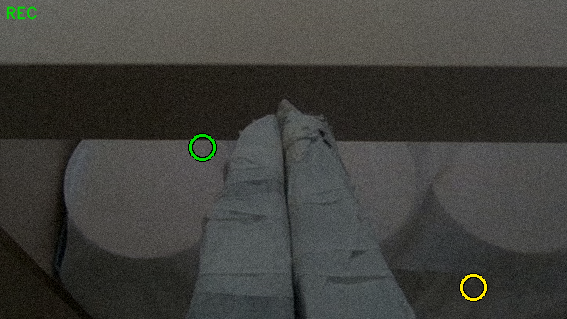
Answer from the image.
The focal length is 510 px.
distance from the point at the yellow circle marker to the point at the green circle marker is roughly 17 in
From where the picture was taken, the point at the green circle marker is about 29 in away.
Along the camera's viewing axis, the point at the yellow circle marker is 29 in out.
